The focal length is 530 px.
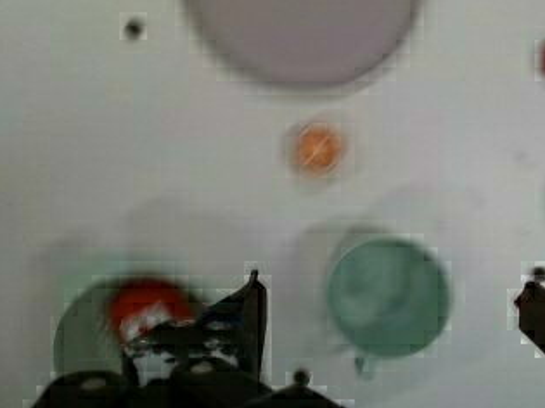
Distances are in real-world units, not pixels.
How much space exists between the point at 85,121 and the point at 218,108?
0.133m

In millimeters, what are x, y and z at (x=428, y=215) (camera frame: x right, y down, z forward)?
(159, 12, 542)

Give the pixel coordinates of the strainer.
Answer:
(80, 331)

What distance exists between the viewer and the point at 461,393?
546mm

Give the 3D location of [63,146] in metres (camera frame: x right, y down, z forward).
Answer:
(-0.209, -0.058, 0.541)

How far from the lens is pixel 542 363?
21.05 inches

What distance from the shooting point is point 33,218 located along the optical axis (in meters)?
0.544

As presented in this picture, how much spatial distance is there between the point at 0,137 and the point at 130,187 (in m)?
0.138

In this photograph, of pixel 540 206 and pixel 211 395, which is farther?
pixel 540 206

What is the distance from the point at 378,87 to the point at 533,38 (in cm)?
16.6

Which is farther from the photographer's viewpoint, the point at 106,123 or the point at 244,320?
the point at 106,123

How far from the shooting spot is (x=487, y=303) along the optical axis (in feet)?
1.772

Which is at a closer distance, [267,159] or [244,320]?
[244,320]

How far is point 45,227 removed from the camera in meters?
0.543

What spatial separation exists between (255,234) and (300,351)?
129 mm

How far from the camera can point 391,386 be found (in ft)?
1.798

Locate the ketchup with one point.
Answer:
(144, 312)

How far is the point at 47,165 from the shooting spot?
0.542m

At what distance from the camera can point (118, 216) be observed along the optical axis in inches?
21.31
